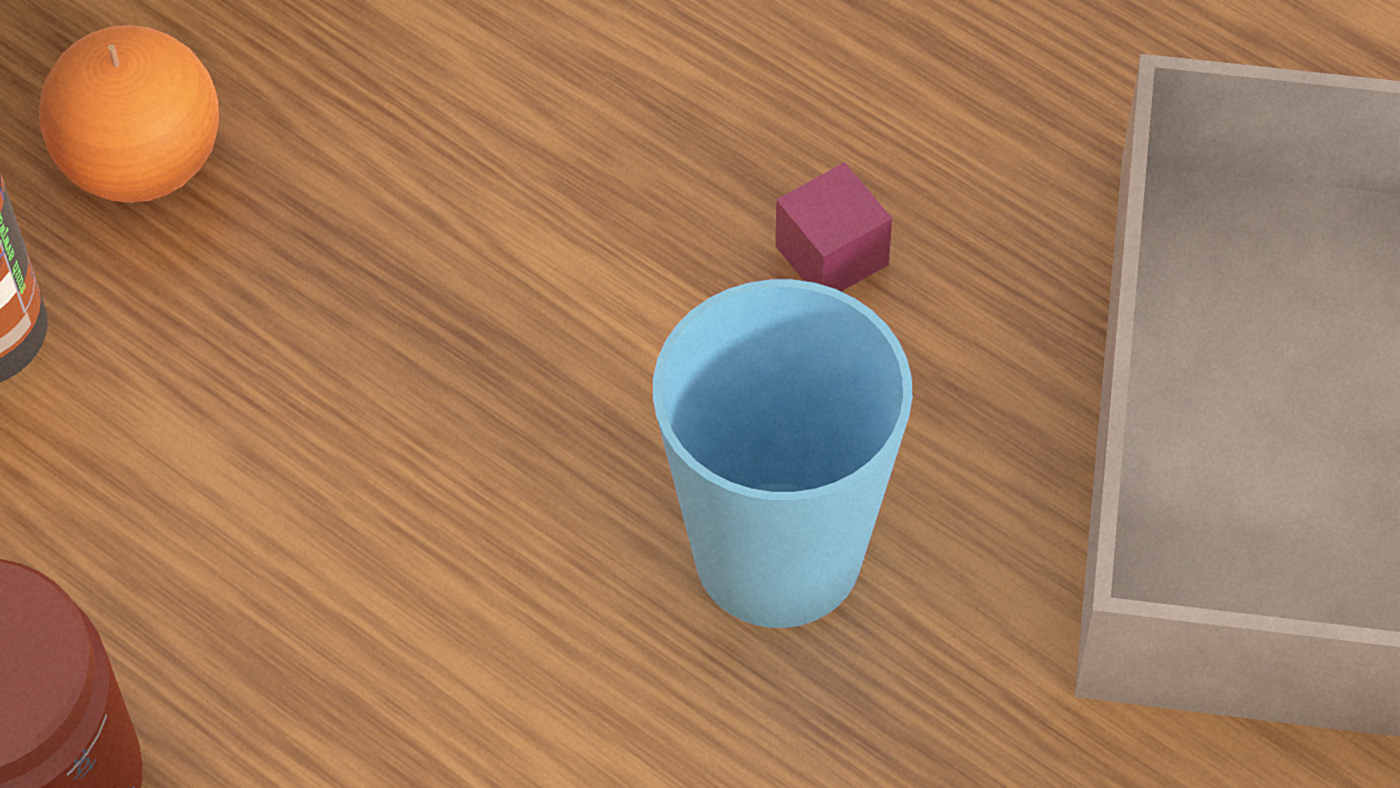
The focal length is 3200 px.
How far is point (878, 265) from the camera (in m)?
1.196
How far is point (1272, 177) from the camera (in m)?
1.214
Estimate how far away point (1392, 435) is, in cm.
115.6
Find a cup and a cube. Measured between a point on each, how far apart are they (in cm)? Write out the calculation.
Cup: at (781, 427), depth ≈ 112.1 cm
Cube: at (833, 230), depth ≈ 117.1 cm
Gap in the image plane ≈ 7.4 cm
Depth gap = 117.1 - 112.1 = 5.0 cm
Straight-line distance = √(gap in the image plane² + depth gap²) = √(7.4² + 5.0²) = 8.9 cm
